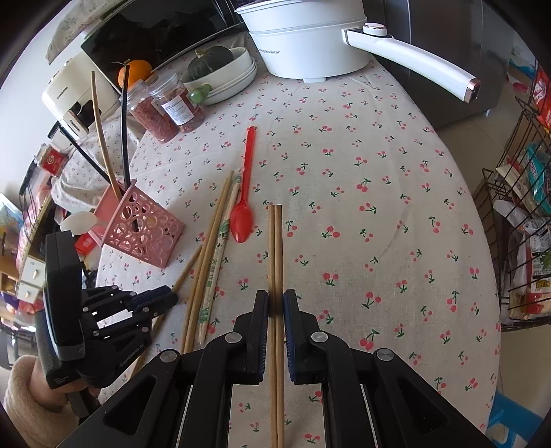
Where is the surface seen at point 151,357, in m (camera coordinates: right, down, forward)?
(-0.160, 0.146, 0.206)

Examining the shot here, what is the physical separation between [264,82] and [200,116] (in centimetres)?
14.7

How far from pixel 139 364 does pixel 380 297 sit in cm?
29.6

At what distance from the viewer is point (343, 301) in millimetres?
175

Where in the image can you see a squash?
[210,61]

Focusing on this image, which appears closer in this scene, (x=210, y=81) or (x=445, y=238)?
(x=445, y=238)

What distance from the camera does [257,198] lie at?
24.2 centimetres

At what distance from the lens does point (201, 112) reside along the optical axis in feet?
1.100

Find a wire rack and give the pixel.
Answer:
[523,224]

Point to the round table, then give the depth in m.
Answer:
(379, 207), 0.195 m

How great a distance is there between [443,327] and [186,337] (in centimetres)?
25.4

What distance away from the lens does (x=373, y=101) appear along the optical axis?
0.249 metres

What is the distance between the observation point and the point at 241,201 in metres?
0.242

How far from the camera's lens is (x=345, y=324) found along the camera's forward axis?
0.166 meters

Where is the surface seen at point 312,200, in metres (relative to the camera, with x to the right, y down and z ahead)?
(0.037, -0.045, 0.220)

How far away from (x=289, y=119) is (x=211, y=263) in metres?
0.231

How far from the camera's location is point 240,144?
11.29 inches

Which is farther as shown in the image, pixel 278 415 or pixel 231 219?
pixel 231 219

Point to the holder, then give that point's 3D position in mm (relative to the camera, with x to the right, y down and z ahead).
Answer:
(141,231), at (-151, -12, 202)

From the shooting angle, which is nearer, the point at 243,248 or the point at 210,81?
the point at 243,248

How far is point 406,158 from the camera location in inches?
8.01

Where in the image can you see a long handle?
[422,60]
